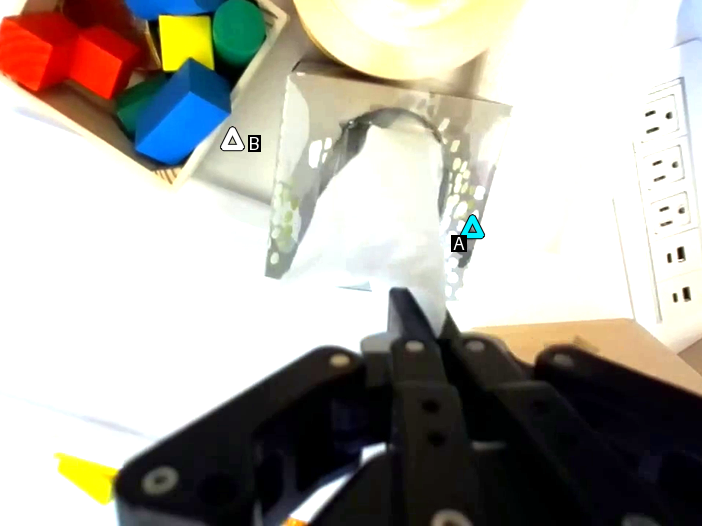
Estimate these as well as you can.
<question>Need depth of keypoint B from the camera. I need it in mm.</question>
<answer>393 millimeters.</answer>
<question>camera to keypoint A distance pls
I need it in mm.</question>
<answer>Keypoint A sits about 299 millimeters away.</answer>
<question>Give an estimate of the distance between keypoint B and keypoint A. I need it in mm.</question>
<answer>The distance is about 194 millimeters.</answer>
